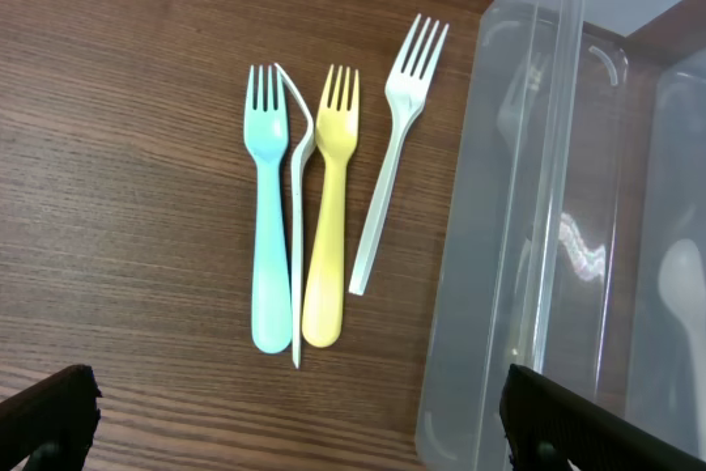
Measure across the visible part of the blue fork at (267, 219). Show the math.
True size ≈ 15.0 cm
Endpoints: (265, 89), (270, 352)
Size in pixels = √((270 - 265)² + (352 - 89)²) = 263 px
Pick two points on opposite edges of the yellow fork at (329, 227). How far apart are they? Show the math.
True size ≈ 16.6 cm
Endpoints: (321, 347), (341, 66)
Size in pixels = √((341 - 321)² + (347 - 66)²) = 282 px
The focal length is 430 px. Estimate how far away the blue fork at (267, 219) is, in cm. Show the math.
Depth = focal length × true size / size in pixels = 430 × 15.0 / 263 = 24.5 cm
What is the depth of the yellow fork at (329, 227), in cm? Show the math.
Depth = focal length × true size / size in pixels = 430 × 16.6 / 282 = 25.3 cm
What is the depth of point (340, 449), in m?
0.232
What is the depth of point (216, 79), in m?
0.246
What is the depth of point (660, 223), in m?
0.282
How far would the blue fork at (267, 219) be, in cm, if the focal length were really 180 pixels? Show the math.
Depth = focal length × true size / size in pixels = 180 × 15.0 / 263 = 10.3 cm
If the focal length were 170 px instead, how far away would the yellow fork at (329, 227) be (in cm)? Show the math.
Depth = focal length × true size / size in pixels = 170 × 16.6 / 282 = 10.0 cm
